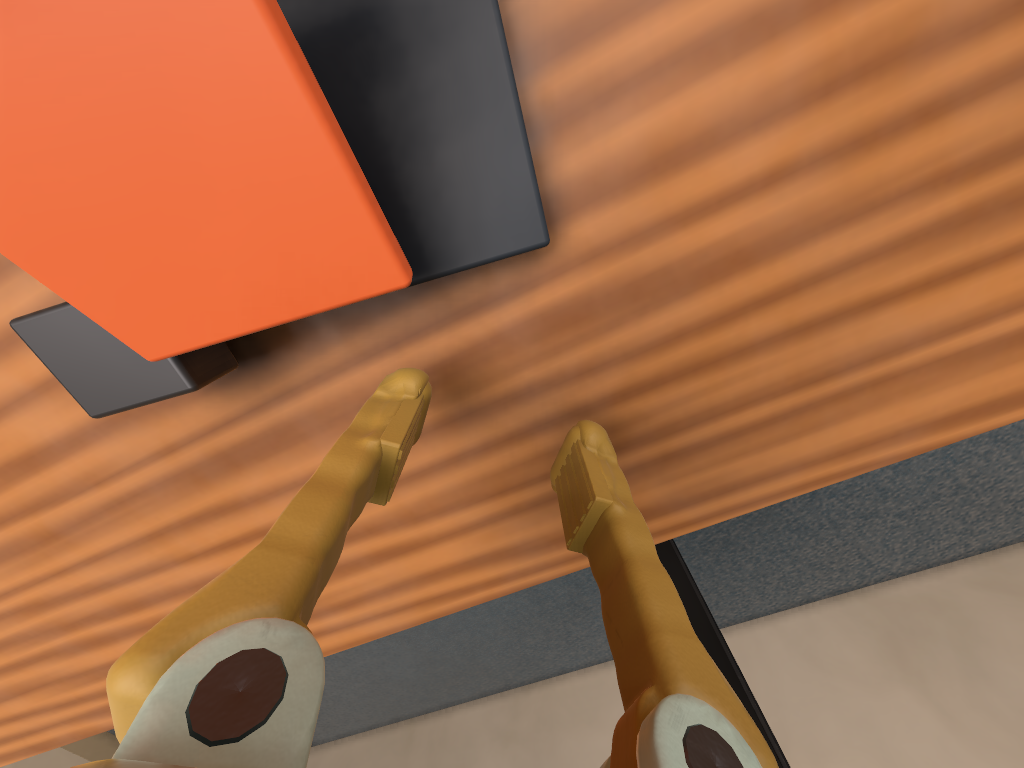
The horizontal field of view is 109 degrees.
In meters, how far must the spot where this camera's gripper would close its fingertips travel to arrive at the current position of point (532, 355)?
0.037

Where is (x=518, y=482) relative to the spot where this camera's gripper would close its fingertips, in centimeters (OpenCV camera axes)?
(1.0, 3.1, 4.5)

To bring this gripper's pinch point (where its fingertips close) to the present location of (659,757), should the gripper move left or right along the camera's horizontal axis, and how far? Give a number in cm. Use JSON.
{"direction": "right", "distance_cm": 2.7}

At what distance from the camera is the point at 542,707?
1.542 m

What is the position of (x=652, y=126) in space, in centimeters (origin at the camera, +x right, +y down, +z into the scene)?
(4.6, -8.4, 11.9)

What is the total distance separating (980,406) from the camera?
0.165 m

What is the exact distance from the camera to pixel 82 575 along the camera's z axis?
0.667 feet

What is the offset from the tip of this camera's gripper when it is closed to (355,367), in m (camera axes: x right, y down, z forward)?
(-0.059, -0.025, 0.019)

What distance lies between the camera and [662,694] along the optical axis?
0.064m

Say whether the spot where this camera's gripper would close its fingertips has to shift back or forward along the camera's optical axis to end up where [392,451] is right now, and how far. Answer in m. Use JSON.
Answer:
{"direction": "back", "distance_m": 0.041}

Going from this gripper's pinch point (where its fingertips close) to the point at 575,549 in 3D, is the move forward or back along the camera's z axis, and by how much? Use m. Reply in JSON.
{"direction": "back", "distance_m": 0.026}

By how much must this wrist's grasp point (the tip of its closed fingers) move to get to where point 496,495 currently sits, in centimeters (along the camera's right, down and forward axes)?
(-0.1, 3.8, 4.9)

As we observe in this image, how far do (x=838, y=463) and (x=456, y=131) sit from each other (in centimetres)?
22.0

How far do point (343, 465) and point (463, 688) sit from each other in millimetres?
2084

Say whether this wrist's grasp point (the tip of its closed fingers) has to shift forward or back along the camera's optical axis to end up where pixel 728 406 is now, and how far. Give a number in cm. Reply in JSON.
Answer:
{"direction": "forward", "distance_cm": 2.9}

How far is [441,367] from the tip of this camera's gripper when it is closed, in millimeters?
39

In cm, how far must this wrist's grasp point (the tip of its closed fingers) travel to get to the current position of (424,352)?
4.6

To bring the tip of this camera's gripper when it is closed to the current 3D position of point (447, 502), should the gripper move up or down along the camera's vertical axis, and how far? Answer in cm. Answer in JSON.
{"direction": "down", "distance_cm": 4.2}

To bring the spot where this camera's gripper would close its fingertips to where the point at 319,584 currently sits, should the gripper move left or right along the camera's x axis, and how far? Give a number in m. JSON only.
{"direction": "left", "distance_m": 0.029}

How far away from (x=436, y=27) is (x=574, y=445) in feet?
0.415
